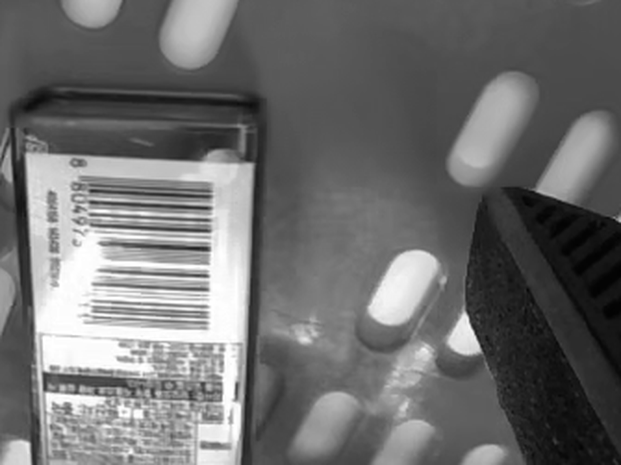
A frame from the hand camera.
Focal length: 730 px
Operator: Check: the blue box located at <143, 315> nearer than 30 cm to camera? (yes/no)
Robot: yes
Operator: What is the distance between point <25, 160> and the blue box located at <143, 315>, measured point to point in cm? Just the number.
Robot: 3.2
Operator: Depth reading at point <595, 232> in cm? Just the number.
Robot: 10.7
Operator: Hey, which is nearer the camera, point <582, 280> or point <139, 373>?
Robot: point <582, 280>
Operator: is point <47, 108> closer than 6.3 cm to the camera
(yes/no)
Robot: no
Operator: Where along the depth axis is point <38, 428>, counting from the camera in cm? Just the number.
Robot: 12.8
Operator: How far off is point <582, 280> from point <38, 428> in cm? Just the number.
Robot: 9.3
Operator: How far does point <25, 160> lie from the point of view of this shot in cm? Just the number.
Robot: 10.7
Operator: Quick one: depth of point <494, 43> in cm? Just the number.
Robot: 12.6
